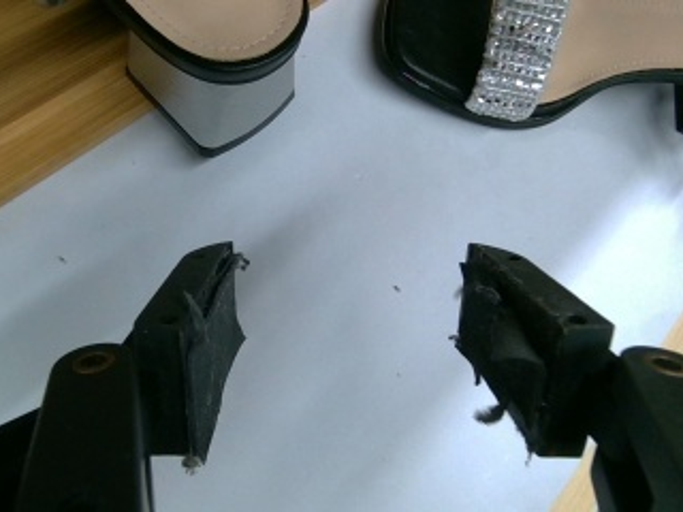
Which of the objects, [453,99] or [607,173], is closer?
[453,99]

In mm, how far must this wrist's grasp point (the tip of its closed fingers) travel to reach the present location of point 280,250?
84

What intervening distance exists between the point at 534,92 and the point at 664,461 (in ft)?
0.625

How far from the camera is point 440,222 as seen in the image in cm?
21.9

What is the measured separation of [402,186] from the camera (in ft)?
0.712

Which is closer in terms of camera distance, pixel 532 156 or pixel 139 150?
pixel 139 150

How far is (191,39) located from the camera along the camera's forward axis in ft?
0.443

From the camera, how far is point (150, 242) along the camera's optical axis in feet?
0.581

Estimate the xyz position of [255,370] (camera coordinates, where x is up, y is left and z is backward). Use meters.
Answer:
(-0.045, 0.034, -0.179)

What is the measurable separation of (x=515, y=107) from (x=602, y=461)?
0.180 metres

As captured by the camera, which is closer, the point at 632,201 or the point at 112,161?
the point at 112,161

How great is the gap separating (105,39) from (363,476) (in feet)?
0.680

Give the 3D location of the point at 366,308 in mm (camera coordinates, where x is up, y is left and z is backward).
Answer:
(-22, -10, -199)

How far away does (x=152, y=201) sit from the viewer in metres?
0.180

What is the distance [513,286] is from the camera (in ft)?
0.288

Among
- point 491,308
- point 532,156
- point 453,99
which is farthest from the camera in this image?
point 532,156

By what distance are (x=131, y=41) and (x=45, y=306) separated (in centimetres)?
9.9

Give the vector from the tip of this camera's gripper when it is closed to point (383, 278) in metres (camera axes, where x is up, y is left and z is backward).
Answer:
(-0.002, -0.016, -0.091)

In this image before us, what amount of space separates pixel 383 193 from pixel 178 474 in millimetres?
142

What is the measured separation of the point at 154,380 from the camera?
0.072 metres

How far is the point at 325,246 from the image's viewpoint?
7.85 inches

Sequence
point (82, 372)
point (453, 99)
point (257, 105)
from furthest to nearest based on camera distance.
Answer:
point (453, 99), point (257, 105), point (82, 372)

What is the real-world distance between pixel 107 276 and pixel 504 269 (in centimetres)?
14.3

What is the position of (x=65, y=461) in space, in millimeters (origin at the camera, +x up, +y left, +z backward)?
(-24, 32, -51)

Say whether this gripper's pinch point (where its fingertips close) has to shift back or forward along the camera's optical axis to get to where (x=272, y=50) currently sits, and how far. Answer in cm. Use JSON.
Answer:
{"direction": "forward", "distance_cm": 2.6}

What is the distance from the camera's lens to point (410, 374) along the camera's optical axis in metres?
0.199

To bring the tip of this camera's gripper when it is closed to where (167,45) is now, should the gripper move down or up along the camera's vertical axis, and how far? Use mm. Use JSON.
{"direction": "up", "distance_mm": 70}
